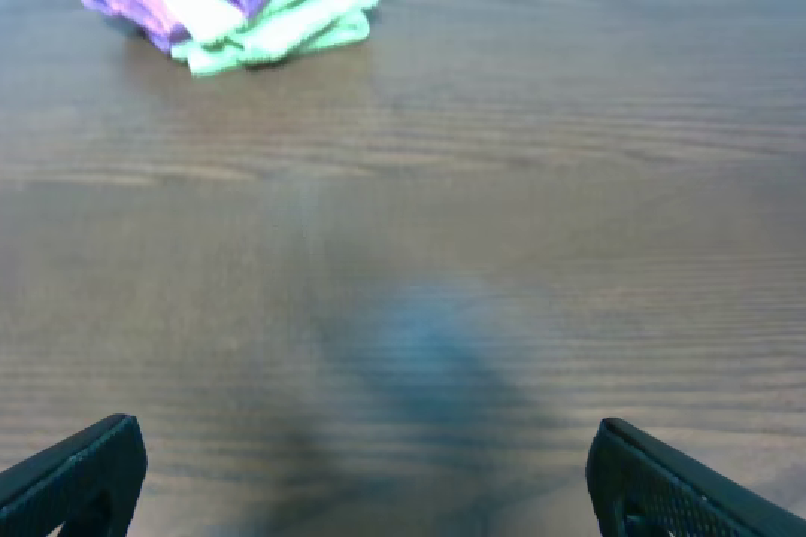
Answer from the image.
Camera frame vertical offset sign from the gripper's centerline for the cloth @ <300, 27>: up
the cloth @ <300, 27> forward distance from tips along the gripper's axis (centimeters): 34.0
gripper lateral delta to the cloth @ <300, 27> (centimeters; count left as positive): 4.8
